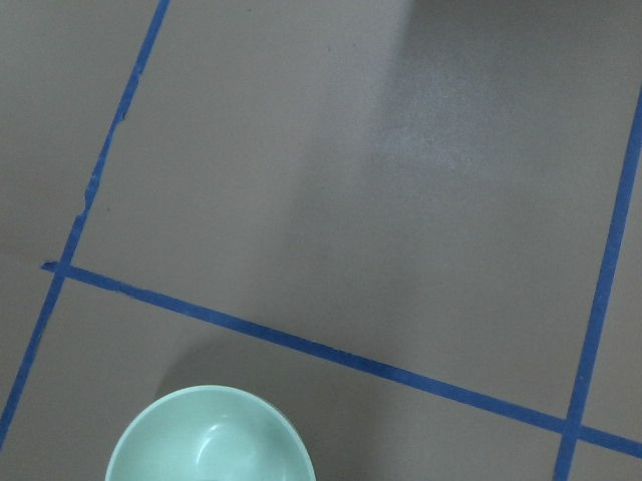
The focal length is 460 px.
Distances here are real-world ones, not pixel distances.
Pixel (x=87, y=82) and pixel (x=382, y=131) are two hundred fifty-five millimetres apart.
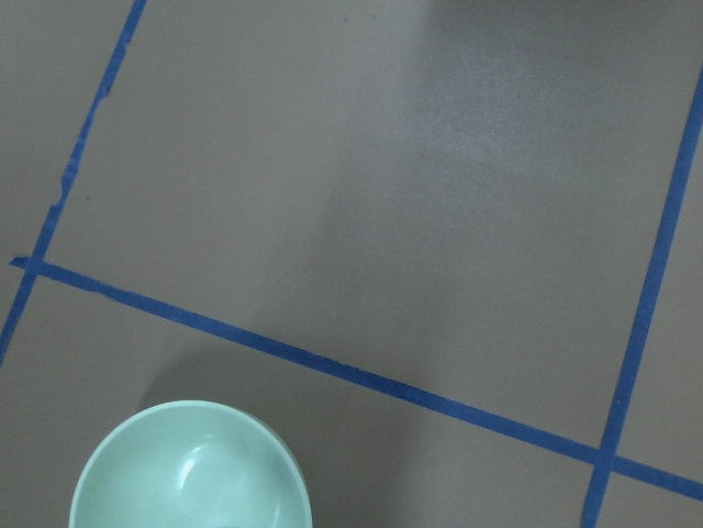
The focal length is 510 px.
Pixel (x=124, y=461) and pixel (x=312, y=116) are two hundred forty-six millimetres apart.
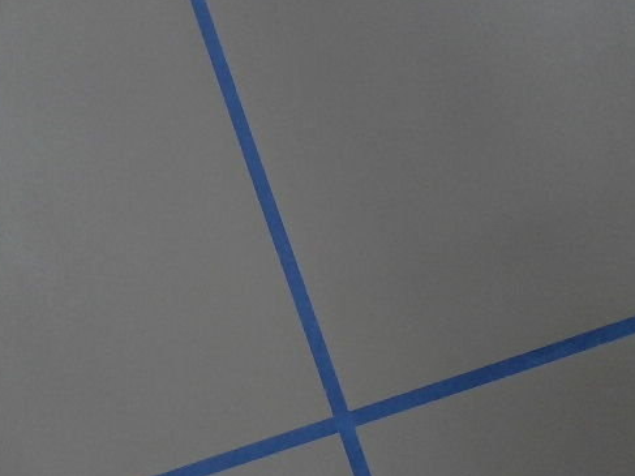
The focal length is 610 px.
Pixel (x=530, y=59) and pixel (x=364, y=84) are one hundred seven millimetres apart.
